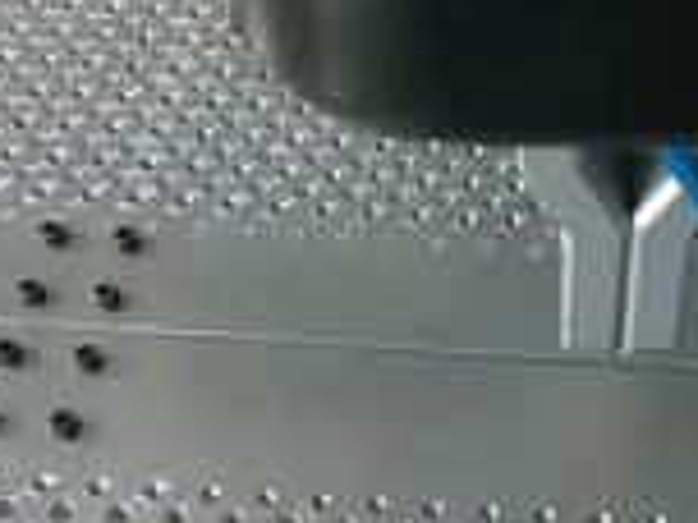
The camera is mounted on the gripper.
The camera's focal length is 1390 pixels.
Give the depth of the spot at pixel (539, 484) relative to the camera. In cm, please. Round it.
50

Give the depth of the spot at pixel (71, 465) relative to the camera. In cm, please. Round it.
52

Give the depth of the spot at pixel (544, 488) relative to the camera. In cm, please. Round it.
50

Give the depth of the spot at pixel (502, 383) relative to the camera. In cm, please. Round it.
53

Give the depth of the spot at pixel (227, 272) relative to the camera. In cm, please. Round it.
58

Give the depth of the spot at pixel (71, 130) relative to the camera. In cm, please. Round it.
63

